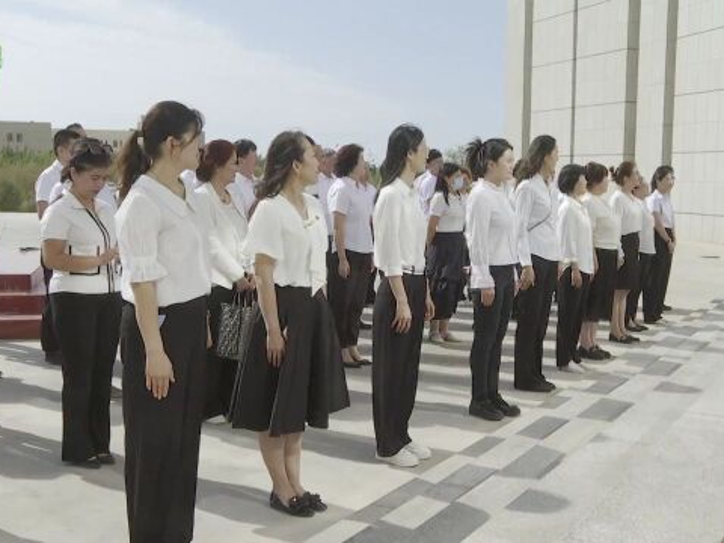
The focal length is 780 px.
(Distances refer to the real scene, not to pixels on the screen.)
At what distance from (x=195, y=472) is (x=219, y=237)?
2.08m

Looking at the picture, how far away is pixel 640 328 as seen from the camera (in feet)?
28.6

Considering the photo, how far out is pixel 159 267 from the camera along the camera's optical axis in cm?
274

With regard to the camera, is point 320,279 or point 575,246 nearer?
point 320,279

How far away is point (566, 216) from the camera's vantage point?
6.60 m

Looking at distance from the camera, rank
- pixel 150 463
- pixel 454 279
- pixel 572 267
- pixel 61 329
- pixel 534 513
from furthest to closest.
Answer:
1. pixel 454 279
2. pixel 572 267
3. pixel 61 329
4. pixel 534 513
5. pixel 150 463

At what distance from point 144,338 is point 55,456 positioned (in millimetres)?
2259

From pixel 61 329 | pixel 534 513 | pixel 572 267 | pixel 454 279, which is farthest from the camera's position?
pixel 454 279

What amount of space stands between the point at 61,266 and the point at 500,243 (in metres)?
2.75

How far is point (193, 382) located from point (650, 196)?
759cm

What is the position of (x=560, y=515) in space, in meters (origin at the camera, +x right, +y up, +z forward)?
(0.92, -1.13, 3.62)

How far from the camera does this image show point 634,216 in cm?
810

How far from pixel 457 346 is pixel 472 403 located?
2510 mm

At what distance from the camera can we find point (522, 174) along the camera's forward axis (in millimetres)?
6034

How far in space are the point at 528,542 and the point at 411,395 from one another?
1.34 metres

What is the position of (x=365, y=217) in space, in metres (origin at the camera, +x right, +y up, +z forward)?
(0.03, 0.47, 6.92)

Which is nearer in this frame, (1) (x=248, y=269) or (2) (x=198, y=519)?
(2) (x=198, y=519)

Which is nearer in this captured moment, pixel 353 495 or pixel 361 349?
pixel 353 495

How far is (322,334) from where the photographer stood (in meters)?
3.79

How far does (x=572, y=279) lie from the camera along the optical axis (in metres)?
6.57

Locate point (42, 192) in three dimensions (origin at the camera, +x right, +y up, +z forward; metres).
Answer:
(-2.83, 0.70, 6.99)

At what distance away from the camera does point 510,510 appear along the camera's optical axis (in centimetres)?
367

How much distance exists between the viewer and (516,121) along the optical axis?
2596 cm
